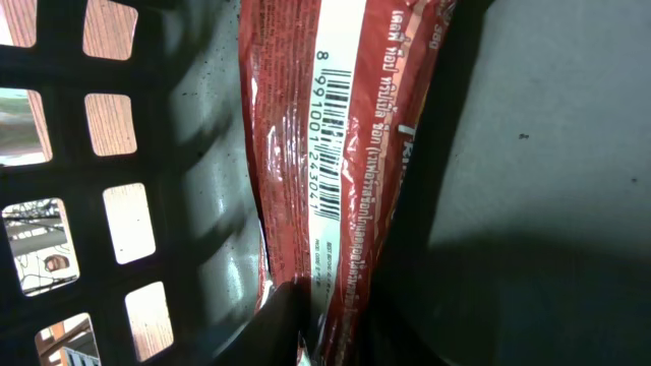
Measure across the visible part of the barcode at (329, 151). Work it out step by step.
True size: about 3.1 cm
Edges: (324, 216), (336, 70)
Size in the image = sqrt((336 - 324)^2 + (216 - 70)^2) = 146 px
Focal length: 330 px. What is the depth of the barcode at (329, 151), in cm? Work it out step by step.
Distance from the camera = focal length * true size / size in the image = 330 * 3.1 / 146 = 7.0 cm
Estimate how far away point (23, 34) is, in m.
0.238
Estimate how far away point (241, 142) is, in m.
0.109
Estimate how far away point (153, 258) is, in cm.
11.1
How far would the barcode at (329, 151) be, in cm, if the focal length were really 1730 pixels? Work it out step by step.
Distance from the camera = focal length * true size / size in the image = 1730 * 3.1 / 146 = 36.7 cm
